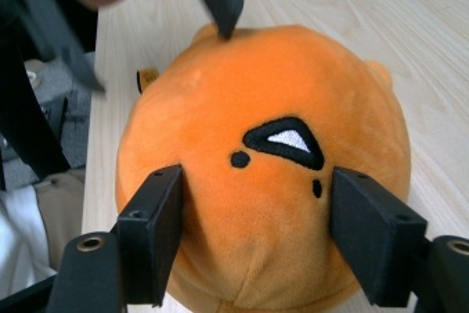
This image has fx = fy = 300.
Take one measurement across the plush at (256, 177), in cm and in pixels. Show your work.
Physical size ≈ 10.5 cm
Edge pixels: (189, 308), (328, 38)
Size in pixels = √((328 - 189)² + (308 - 38)²) = 304 px
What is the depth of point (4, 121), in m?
0.416
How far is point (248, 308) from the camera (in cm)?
10.4
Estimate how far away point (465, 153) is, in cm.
18.4
